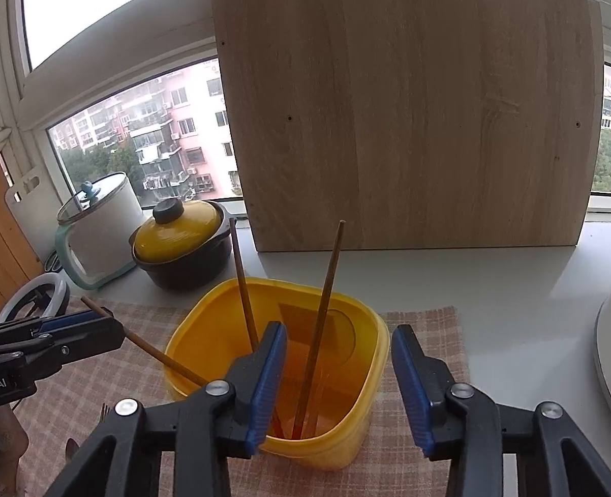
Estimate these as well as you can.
Input: How far from the camera would you say pixel (x=337, y=332) is?
Output: About 242mm.
Input: Tell which is farther away: pixel (x=427, y=495) or pixel (x=289, y=273).
Output: Pixel (x=289, y=273).
Input: Pixel (x=153, y=99): more than 300mm from the lens or not?
Output: Yes.
Input: From where the camera stands, is pixel (x=567, y=72) or pixel (x=85, y=305) closer?
Output: Pixel (x=567, y=72).
Input: Measure pixel (x=337, y=332) to pixel (x=289, y=273), straight line.
Output: About 227mm.
